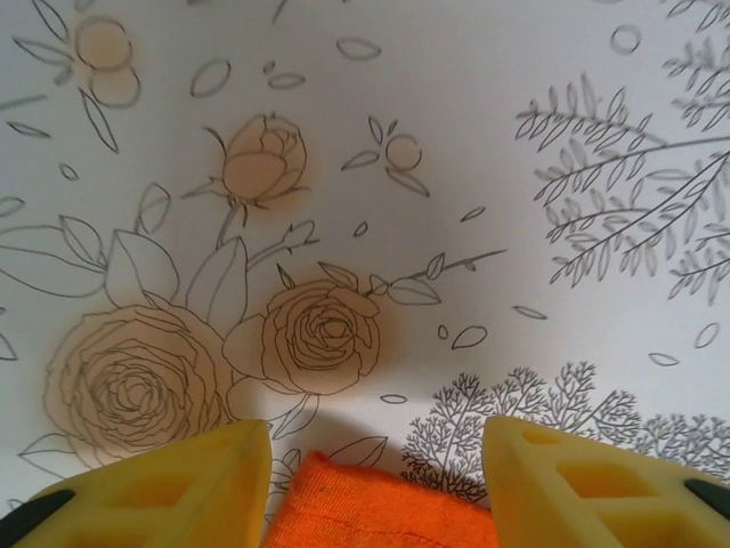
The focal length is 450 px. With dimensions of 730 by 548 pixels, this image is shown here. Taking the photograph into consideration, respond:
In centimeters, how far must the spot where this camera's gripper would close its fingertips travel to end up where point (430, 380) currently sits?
1.8

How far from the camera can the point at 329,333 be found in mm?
99

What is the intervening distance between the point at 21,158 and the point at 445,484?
0.382 feet

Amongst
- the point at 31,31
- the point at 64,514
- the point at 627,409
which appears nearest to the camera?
the point at 64,514

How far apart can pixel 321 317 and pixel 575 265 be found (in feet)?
0.195

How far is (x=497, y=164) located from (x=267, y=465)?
8.1 cm

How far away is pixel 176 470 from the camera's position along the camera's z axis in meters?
0.070

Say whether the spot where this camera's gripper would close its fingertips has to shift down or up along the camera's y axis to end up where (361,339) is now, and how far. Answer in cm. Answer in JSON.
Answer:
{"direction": "up", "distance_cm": 2.0}

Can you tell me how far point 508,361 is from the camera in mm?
103

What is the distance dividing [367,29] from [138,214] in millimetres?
61

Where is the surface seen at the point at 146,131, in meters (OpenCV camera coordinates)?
(-0.046, -0.029, 0.090)

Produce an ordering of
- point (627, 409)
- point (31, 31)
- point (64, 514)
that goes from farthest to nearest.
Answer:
point (627, 409), point (31, 31), point (64, 514)

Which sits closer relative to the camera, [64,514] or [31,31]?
[64,514]

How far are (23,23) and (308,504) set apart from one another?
0.116 meters

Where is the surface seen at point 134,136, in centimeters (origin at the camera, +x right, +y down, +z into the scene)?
(-4.8, -2.8, 9.0)

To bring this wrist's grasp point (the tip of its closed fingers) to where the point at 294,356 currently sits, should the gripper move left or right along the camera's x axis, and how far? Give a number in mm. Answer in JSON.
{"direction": "left", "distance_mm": 18}

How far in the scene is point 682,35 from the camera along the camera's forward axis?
9.8cm

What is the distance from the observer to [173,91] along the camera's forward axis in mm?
90

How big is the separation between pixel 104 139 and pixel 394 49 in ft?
0.205

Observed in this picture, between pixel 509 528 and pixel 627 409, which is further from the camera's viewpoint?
pixel 627 409

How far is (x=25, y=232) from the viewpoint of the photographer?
9.0 centimetres

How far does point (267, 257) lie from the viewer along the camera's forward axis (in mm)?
96

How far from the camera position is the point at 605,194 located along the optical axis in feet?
0.331

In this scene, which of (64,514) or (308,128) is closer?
(64,514)

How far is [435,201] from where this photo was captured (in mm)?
98

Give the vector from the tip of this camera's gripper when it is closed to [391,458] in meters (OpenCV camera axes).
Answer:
(0.004, 0.009, 0.010)

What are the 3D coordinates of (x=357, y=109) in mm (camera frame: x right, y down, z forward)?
(-2, -35, 94)
